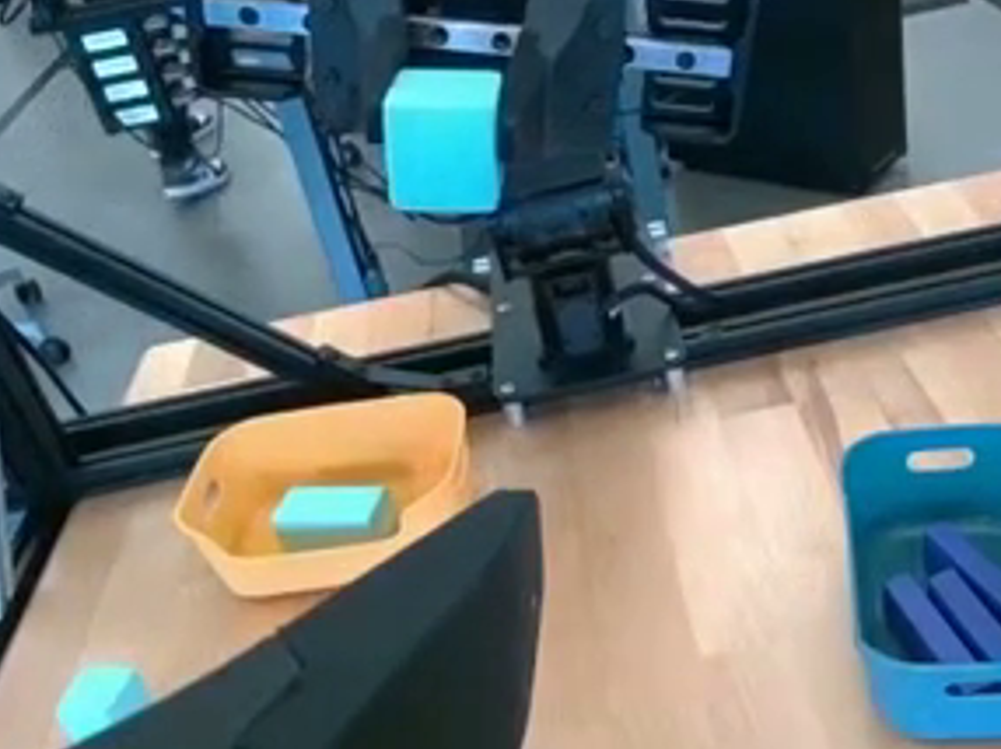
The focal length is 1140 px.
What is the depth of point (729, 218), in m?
2.64
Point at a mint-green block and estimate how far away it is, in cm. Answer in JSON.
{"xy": [330, 516], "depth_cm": 62.9}
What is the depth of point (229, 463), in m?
0.66
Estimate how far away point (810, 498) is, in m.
0.63
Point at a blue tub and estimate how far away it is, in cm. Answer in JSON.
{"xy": [950, 474], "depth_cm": 57.8}
